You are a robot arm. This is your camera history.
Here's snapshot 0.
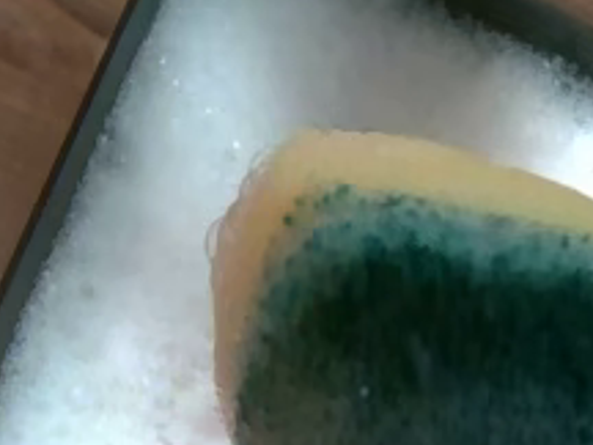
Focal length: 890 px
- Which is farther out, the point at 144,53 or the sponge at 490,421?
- the point at 144,53
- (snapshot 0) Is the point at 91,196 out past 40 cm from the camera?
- no
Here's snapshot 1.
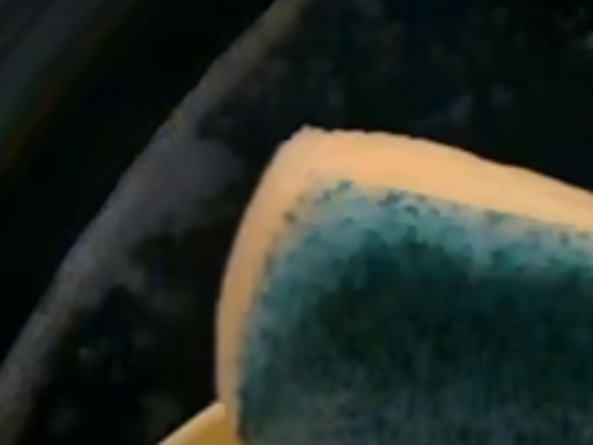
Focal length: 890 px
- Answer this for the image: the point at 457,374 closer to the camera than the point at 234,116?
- yes
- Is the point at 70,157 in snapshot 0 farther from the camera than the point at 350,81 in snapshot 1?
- yes
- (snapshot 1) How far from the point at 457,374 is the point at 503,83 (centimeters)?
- 5.9 cm
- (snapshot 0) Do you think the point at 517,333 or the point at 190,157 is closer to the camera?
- the point at 517,333
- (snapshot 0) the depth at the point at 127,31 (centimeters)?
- 19.7 cm
